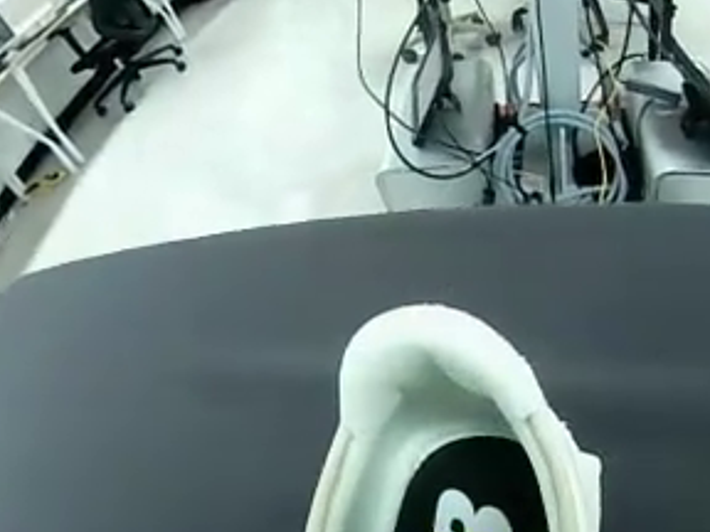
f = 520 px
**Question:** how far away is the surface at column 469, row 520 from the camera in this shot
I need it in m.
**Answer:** 0.143 metres

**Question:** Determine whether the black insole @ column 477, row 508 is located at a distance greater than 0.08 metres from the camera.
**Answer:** Yes

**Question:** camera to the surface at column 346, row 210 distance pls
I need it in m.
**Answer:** 1.506 metres

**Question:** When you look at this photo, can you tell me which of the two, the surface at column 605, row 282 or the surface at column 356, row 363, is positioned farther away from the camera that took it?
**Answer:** The surface at column 605, row 282

